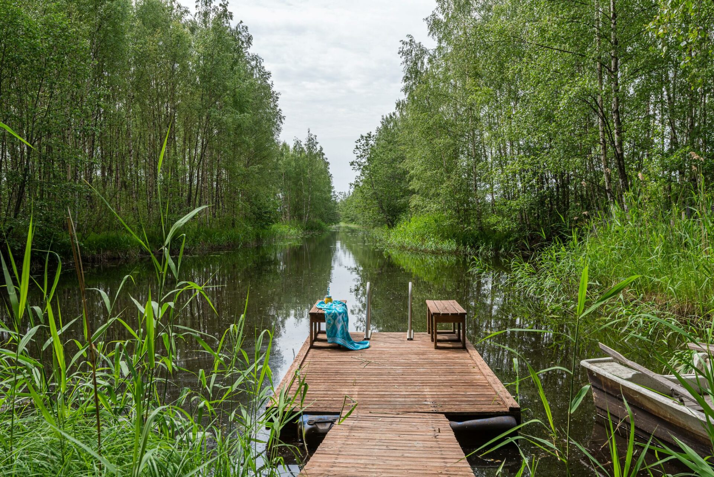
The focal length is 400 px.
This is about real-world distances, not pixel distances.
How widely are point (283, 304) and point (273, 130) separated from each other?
86.3 ft

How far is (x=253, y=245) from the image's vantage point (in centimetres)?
2695

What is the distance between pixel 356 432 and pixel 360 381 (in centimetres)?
121

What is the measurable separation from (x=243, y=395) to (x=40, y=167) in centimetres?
1129

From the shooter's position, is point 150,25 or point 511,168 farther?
point 150,25

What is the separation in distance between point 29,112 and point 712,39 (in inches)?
786

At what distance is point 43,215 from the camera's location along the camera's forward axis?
36.8ft

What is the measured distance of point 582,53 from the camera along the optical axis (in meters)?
10.7

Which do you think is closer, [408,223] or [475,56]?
[475,56]

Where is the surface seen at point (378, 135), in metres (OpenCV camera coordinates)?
(2.00, -9.61, 36.97)

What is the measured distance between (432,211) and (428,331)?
562 inches

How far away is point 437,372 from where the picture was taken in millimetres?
4863

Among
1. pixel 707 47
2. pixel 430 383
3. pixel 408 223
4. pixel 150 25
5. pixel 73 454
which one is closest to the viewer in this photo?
pixel 73 454

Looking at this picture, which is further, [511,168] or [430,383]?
[511,168]

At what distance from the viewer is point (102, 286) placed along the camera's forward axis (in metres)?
10.2

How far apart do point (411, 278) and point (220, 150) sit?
52.7ft

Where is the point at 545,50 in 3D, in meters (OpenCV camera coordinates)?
(5.40, -5.38, 11.34)

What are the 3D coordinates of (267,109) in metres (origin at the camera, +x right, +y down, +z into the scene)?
(-6.92, -10.01, 30.73)

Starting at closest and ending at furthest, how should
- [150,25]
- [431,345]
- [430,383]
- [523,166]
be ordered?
[430,383], [431,345], [523,166], [150,25]

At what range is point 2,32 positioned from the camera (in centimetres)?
1018

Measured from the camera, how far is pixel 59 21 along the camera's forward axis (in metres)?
11.1

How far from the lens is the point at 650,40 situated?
10.9 m

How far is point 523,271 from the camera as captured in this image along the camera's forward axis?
34.4ft
